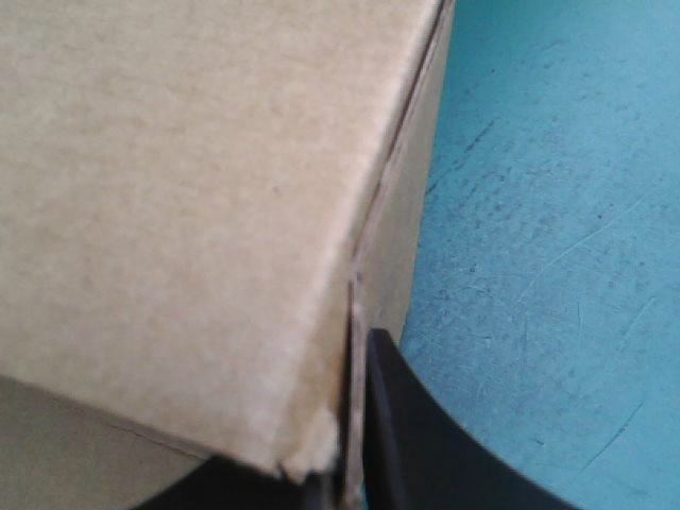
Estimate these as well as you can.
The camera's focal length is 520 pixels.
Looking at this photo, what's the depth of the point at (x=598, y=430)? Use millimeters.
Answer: 238 millimeters.
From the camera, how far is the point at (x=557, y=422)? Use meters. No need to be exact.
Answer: 0.24 meters.
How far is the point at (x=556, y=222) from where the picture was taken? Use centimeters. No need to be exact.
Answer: 28 centimeters.
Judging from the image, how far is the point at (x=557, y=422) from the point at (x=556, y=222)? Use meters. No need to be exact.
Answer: 0.10 meters.
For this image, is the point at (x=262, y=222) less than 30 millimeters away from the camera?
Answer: No.
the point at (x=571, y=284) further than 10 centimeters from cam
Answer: Yes.
